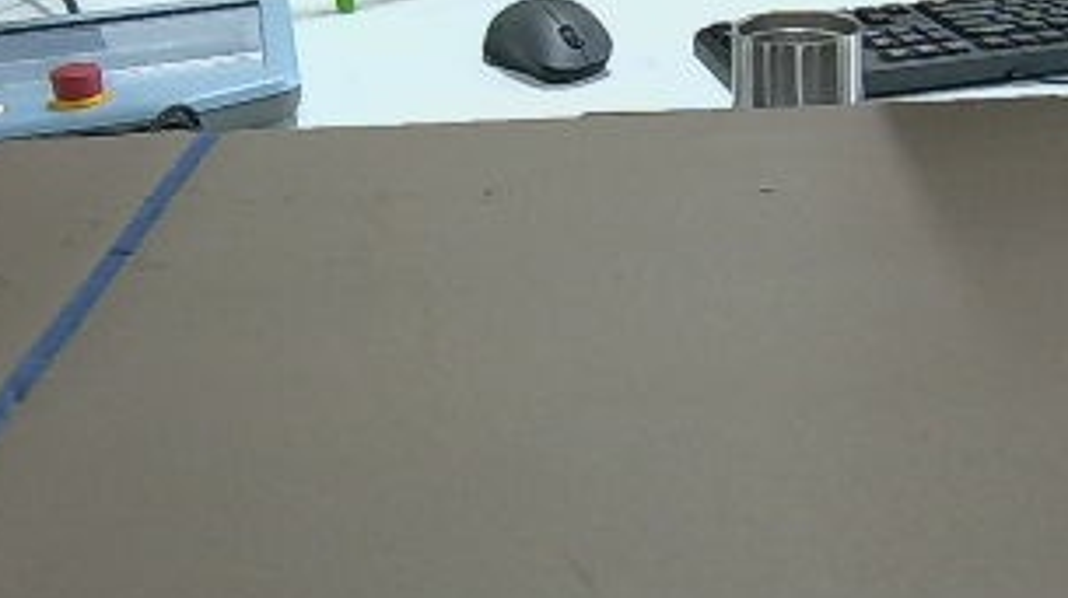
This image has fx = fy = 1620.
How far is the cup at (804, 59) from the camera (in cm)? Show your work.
True span ≈ 5.4 cm
Edge pixels: (733, 59), (859, 59)
Span in pixels = 859 - 733 = 126 px
Depth = focal length × true span / span in pixels = 1620 × 5.4 / 126 = 69.4 cm
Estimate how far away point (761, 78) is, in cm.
69.4
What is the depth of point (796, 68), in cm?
69.0
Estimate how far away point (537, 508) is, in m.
0.40
